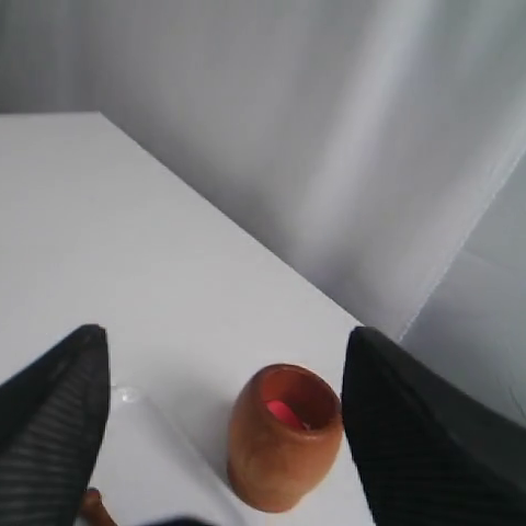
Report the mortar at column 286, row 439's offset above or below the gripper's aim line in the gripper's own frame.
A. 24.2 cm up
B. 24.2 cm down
B. 24.2 cm down
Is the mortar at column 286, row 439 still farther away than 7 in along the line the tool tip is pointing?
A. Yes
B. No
A. Yes
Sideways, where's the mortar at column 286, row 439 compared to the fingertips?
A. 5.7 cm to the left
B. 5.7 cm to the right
B. 5.7 cm to the right
